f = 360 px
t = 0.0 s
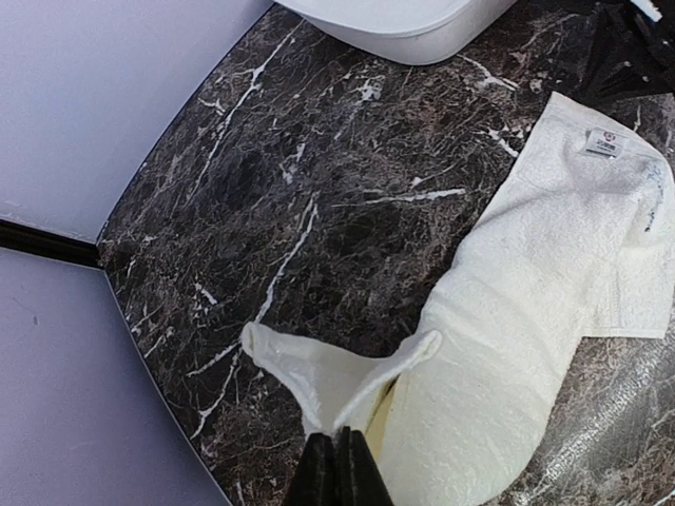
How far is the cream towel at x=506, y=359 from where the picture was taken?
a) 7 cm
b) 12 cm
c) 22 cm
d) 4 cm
c) 22 cm
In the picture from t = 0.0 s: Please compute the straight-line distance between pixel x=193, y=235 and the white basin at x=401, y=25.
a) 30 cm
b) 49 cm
a) 30 cm
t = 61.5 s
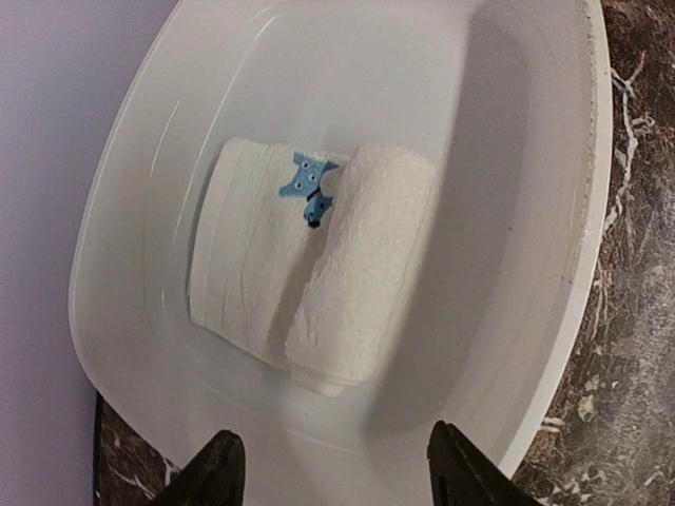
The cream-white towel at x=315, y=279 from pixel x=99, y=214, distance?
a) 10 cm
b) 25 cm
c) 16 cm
c) 16 cm
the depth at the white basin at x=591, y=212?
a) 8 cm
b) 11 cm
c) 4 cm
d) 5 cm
b) 11 cm
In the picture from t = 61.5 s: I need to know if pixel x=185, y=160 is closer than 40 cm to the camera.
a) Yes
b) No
a) Yes
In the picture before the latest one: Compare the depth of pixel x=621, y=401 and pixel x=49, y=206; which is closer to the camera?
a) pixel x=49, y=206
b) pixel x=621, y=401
b) pixel x=621, y=401
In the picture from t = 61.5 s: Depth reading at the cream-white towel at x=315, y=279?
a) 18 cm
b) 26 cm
a) 18 cm
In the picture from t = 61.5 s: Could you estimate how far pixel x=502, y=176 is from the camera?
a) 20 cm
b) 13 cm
a) 20 cm
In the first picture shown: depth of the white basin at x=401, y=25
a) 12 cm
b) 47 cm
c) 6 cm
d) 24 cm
d) 24 cm
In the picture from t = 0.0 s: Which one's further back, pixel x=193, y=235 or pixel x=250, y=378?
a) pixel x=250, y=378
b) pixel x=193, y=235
b) pixel x=193, y=235
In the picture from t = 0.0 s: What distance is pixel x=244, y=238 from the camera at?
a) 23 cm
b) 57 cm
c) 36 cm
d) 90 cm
c) 36 cm
